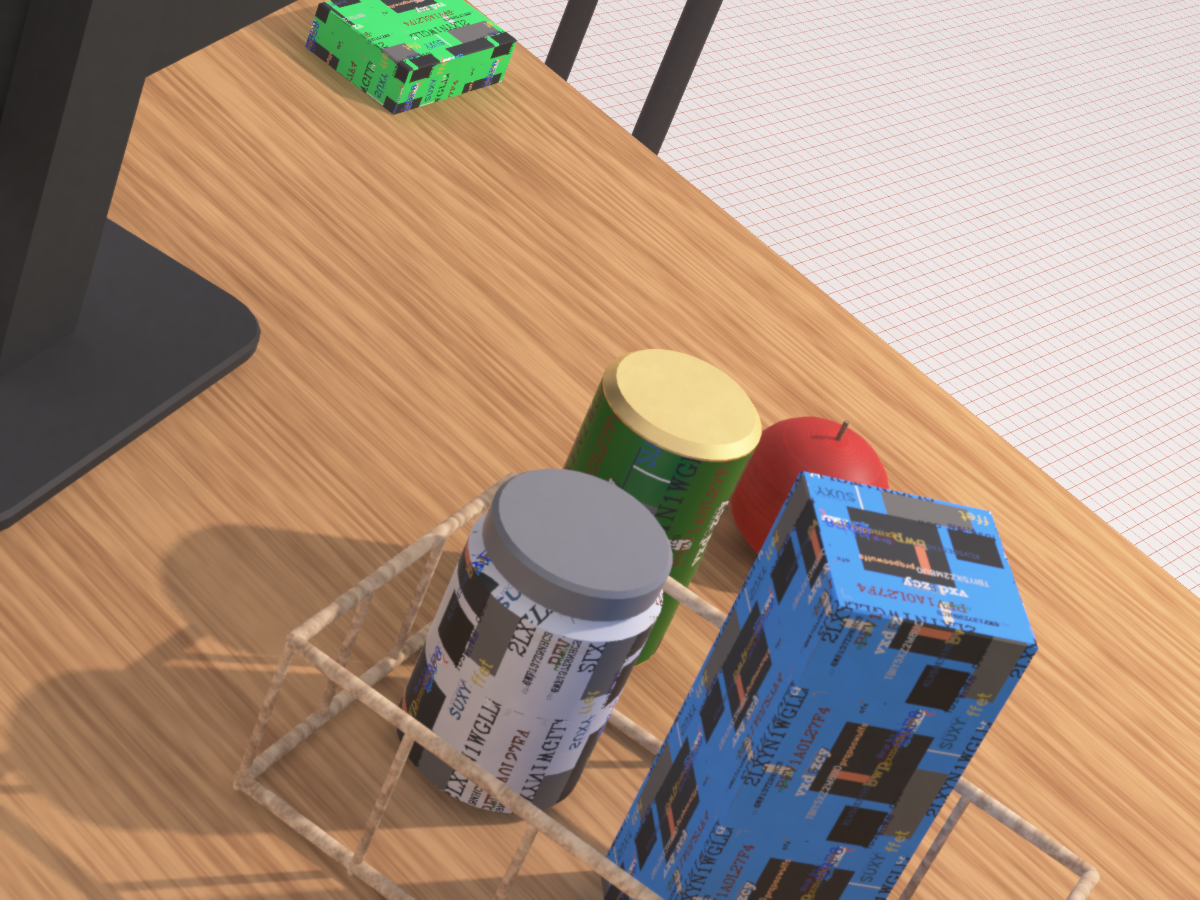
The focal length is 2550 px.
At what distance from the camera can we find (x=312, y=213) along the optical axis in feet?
4.040

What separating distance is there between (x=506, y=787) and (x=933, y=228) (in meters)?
1.992

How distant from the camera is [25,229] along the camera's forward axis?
99.3 centimetres

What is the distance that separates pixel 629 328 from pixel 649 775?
373 mm

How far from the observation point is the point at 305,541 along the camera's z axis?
1.041 m

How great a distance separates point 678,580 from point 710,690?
0.142 metres

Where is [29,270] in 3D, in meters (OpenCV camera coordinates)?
(-0.225, -0.071, 1.008)

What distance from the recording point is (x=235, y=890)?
0.884 meters

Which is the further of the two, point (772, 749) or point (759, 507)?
point (759, 507)

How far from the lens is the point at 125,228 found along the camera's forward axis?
1.168m

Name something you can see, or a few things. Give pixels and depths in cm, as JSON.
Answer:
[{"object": "jar", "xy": [537, 634], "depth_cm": 89.8}]

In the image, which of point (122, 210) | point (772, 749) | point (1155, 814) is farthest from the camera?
point (122, 210)

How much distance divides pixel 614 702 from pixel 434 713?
6.6 centimetres

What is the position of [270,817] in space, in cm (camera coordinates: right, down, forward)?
(-11.8, 13.2, 91.6)

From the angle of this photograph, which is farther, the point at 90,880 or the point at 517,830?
the point at 517,830

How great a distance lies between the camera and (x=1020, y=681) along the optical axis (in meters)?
1.135

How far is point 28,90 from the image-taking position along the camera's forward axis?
3.161 ft

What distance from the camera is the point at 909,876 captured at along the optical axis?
1.009 metres
